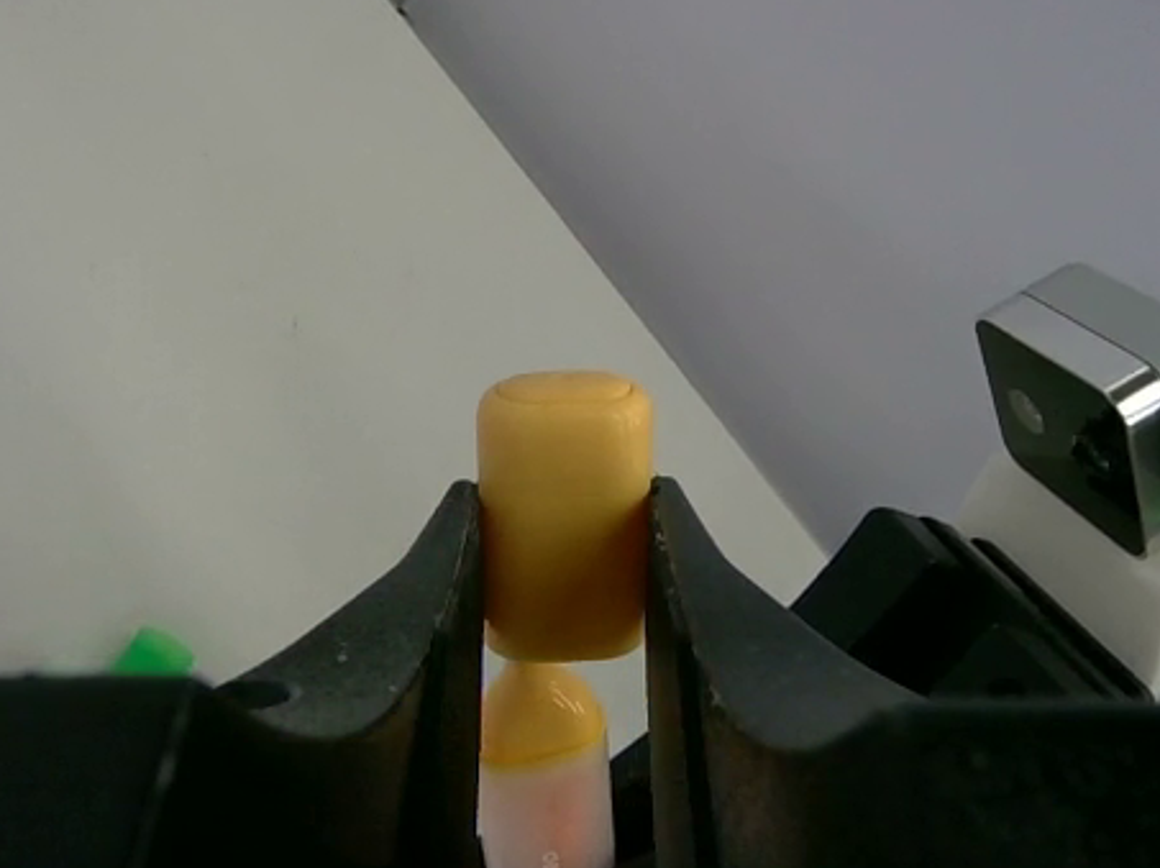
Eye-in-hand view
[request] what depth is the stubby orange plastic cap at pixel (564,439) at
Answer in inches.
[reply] 5.1 in.
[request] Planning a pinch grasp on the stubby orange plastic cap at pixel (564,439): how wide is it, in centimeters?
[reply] 2.2 cm.
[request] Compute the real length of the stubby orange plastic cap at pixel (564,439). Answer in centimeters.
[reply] 4.0 cm.
